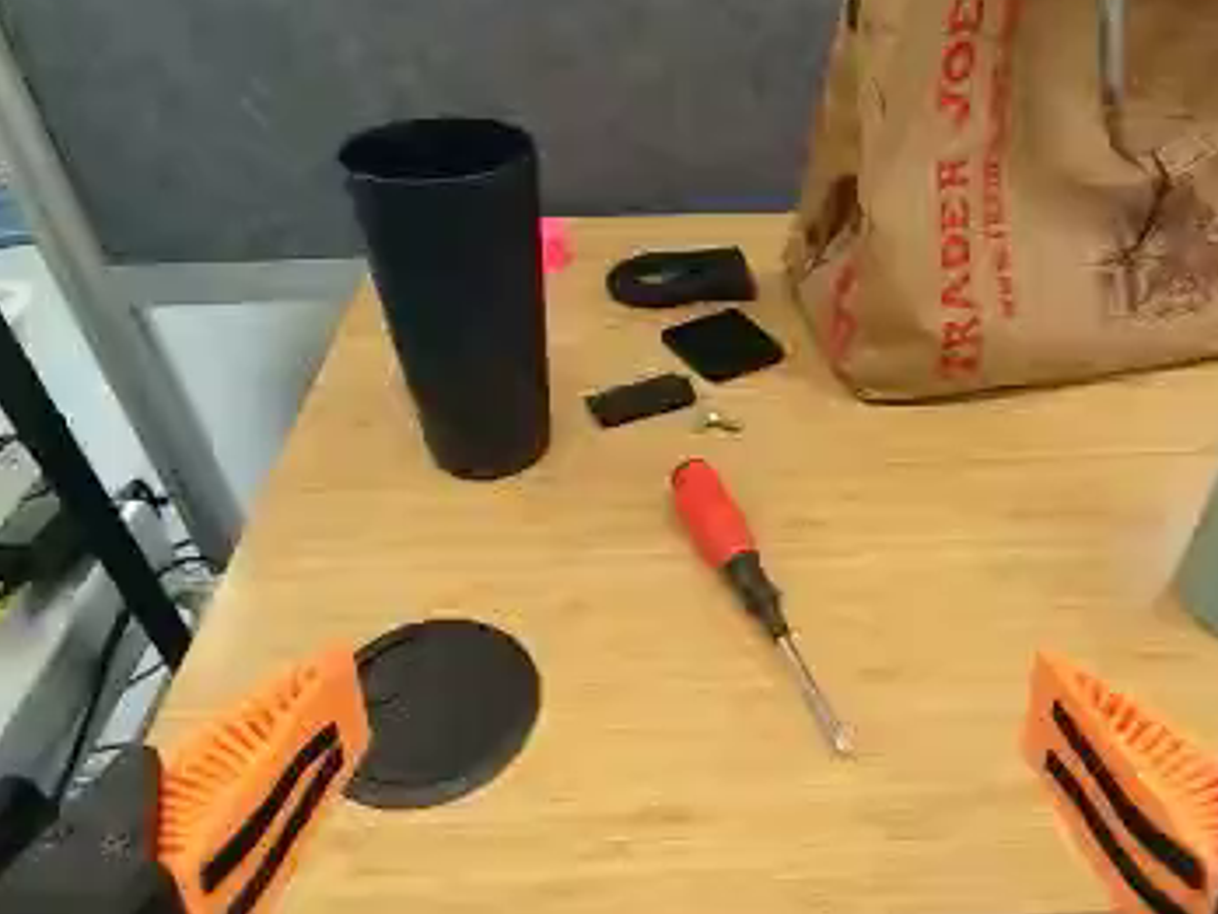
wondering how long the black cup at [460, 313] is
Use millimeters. 184 millimeters
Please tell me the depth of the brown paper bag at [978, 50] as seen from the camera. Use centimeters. 44.0 centimeters
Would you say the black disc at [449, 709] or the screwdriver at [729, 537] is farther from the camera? the screwdriver
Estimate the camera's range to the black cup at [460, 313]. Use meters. 0.395 meters
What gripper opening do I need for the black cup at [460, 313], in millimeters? 76 millimeters
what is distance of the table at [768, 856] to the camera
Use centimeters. 30.3 centimeters
